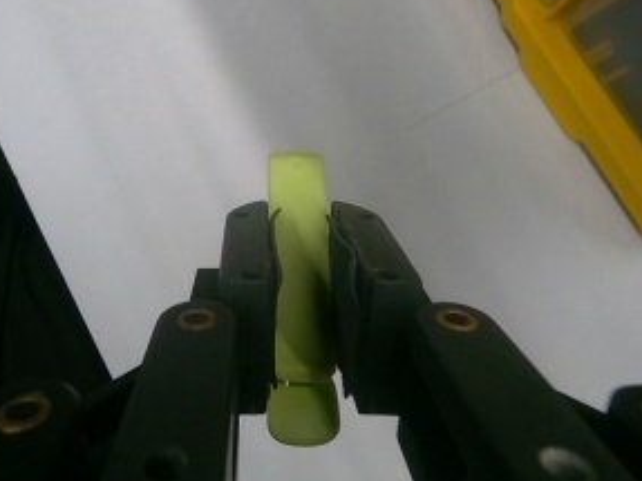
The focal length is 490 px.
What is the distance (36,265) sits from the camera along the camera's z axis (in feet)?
1.07

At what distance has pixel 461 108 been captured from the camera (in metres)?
0.29

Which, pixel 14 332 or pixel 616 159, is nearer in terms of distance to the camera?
pixel 616 159

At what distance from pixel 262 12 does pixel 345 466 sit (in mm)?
261

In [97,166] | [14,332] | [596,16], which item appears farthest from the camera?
[14,332]

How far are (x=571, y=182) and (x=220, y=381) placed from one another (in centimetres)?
27.6

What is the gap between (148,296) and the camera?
10.31 inches

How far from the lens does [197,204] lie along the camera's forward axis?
0.883ft

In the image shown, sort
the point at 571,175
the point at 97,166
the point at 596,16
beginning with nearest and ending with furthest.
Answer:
1. the point at 596,16
2. the point at 97,166
3. the point at 571,175

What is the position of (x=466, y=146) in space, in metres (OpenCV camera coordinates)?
(0.081, -0.053, 0.285)

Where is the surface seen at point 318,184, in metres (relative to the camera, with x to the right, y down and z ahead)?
(-0.001, -0.013, 0.110)

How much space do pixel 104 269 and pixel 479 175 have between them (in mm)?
217

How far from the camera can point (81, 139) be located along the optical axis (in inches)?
10.51

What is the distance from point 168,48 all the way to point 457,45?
168 millimetres

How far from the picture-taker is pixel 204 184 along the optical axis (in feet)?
0.89

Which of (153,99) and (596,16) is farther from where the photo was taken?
(153,99)

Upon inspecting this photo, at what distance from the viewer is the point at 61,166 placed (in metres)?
0.26

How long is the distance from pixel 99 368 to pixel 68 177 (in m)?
0.12

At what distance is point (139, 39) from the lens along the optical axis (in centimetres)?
27.6

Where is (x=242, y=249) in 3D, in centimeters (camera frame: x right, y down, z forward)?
(-1.4, 0.2, 8.7)

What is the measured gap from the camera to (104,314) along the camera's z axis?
0.848 feet

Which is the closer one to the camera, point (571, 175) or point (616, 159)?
point (616, 159)

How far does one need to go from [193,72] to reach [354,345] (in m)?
0.24
